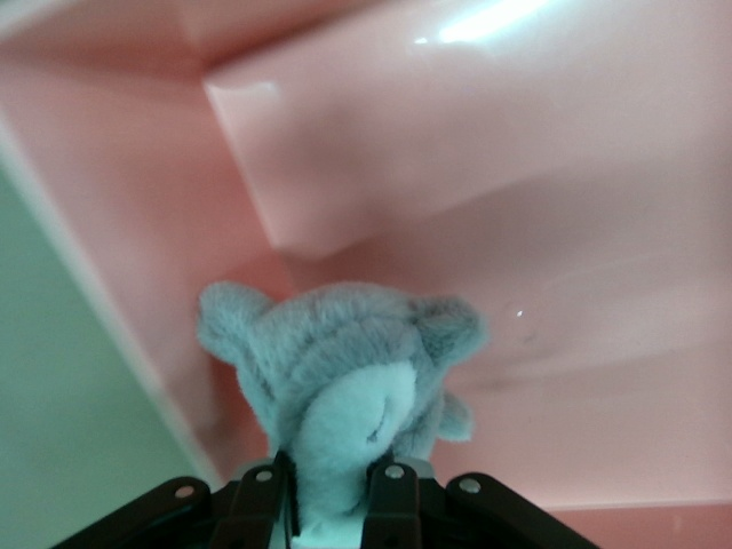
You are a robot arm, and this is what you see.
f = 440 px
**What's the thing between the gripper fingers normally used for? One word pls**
Play

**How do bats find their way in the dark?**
Most bats use echolocation, making high-pitched calls and listening for the echoes.

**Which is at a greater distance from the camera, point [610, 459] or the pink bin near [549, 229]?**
point [610, 459]

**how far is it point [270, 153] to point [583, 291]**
16cm

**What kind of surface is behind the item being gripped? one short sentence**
It's the smooth, shiny inside of a pink container.

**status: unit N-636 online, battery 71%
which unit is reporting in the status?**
N-636

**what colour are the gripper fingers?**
Black, with silver screws

